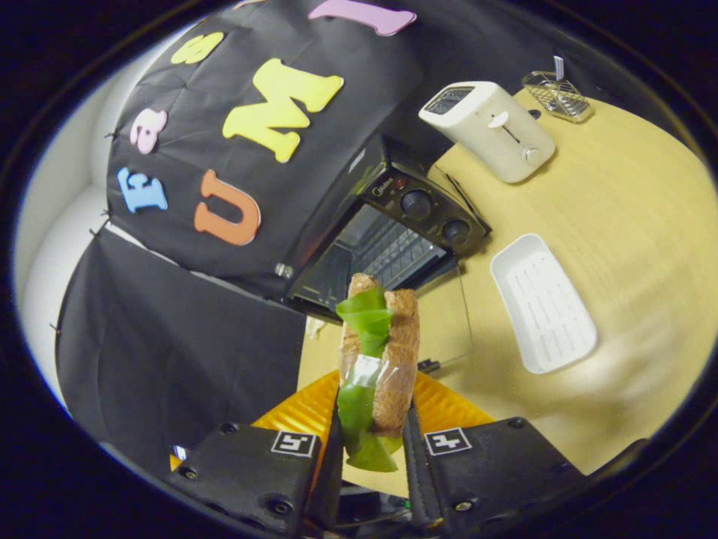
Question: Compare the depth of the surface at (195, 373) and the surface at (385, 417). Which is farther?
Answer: The surface at (195, 373).

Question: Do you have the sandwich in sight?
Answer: Yes.

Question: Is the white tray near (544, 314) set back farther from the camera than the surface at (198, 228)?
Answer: No.

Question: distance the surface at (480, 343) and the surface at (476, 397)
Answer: 7.9 cm.

